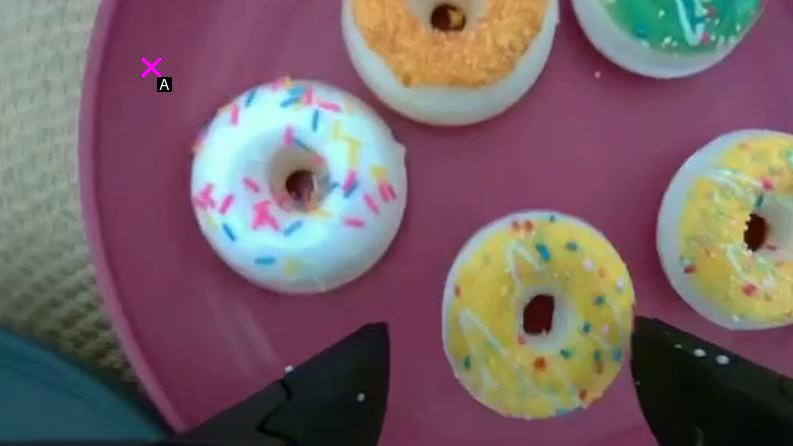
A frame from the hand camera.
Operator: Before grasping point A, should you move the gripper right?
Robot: No.
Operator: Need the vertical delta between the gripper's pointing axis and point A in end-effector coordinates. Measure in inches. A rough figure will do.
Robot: up by 2
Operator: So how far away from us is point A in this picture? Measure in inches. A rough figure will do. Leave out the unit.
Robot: 4
